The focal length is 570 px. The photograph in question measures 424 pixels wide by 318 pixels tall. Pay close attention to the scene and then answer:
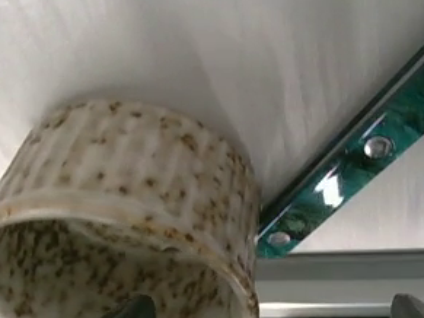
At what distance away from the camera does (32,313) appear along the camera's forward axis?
0.511ft

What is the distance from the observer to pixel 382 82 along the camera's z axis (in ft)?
0.41

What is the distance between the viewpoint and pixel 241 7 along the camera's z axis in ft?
0.39

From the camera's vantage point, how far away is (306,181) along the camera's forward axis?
0.482ft

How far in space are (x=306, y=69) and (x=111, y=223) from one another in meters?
0.05

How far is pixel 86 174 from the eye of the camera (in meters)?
0.12

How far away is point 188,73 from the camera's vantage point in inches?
5.30

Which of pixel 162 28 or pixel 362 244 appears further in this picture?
pixel 362 244

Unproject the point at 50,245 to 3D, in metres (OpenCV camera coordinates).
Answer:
(-0.045, 0.024, 0.164)

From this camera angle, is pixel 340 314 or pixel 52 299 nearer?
pixel 52 299

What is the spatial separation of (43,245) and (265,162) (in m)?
0.07

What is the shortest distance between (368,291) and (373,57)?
92 mm

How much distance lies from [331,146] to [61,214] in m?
0.07

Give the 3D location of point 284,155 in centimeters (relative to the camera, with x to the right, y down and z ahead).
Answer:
(1.9, -0.1, 14.8)

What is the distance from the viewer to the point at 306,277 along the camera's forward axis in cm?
18.9

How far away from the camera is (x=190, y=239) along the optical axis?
0.12 meters

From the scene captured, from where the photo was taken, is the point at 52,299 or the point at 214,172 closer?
the point at 214,172

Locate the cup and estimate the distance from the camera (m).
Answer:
(124, 217), 0.114 m
